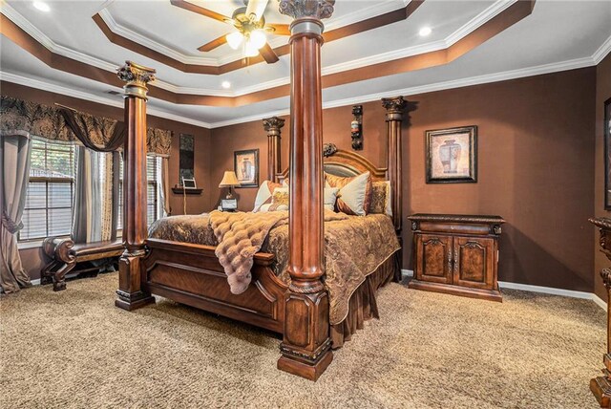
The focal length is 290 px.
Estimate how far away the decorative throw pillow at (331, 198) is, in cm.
359.0
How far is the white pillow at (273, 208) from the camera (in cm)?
381.0
